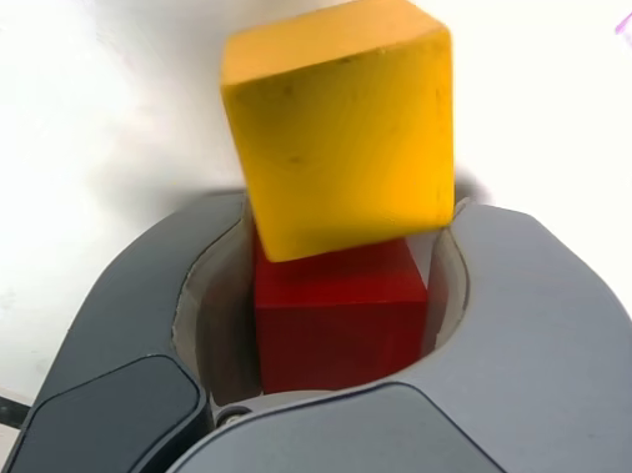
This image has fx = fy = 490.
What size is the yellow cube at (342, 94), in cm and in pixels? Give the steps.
Actual span ≈ 5.2 cm
Opposite edges: (323, 11), (376, 240)
Apparent span = √((376 − 323)² + (240 − 11)²) = 235 px
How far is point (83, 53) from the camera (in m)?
0.118
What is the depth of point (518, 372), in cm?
6.3
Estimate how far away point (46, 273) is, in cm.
15.8
